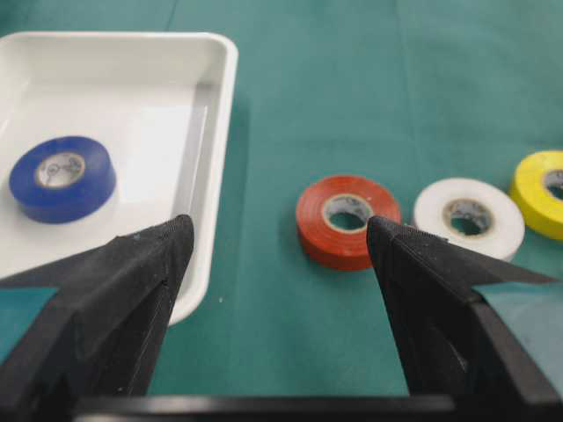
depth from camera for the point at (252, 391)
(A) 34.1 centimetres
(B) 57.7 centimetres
(A)

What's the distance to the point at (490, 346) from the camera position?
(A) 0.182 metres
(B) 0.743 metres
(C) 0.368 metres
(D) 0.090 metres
(D)

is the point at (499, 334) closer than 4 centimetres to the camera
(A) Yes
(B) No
(B)

